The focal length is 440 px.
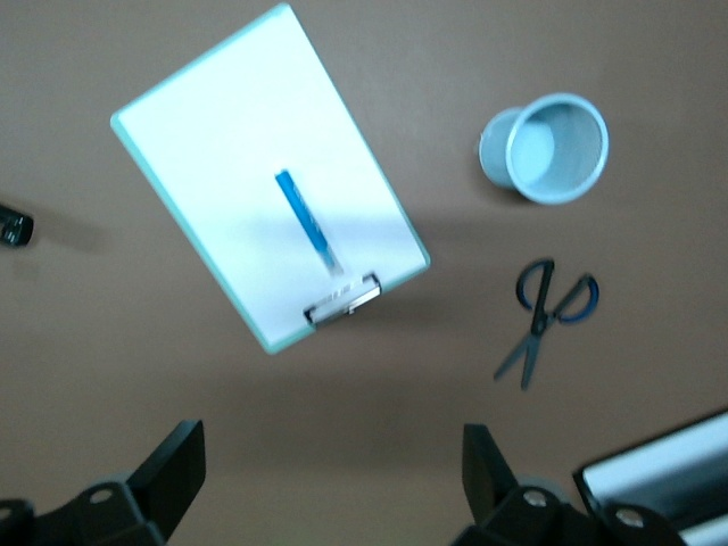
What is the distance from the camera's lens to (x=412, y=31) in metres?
0.443

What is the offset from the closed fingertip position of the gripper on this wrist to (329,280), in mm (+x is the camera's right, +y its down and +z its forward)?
(-32, -54, 341)

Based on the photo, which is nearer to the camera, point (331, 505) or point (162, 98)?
point (162, 98)

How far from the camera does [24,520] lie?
0.099m

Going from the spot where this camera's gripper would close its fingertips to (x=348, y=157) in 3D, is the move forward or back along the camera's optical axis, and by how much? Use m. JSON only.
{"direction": "forward", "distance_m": 0.307}

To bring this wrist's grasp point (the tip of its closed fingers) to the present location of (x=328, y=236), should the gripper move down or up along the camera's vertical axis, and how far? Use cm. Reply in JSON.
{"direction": "up", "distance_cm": 10.3}

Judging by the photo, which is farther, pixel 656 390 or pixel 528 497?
pixel 656 390

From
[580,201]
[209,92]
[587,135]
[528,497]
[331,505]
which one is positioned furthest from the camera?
[331,505]

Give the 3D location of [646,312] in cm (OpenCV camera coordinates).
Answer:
(33.4, 4.4, 52.0)

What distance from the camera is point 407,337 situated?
1.724 feet

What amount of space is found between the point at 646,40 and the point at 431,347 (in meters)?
0.397

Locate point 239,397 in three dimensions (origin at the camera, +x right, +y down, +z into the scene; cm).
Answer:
(-15.7, 15.2, 54.3)

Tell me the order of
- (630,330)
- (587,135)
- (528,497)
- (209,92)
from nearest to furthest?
1. (528,497)
2. (587,135)
3. (209,92)
4. (630,330)

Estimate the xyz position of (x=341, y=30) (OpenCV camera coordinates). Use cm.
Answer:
(-2.5, -24.7, 44.1)

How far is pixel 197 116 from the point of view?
18.07 inches

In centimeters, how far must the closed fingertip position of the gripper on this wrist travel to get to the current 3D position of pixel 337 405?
39.8

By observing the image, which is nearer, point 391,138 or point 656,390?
point 391,138

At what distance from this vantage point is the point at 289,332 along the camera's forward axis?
52.0 cm

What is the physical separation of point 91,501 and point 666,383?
627mm

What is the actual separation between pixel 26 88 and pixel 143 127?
123 mm

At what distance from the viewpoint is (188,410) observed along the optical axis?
1.793 feet

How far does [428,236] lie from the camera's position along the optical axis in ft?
1.625

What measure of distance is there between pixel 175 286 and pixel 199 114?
0.633ft

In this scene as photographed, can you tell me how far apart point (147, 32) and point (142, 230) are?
8.00 inches

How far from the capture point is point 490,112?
18.22 inches

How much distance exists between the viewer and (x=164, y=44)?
1.453 ft

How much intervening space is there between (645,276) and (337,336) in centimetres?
36.7
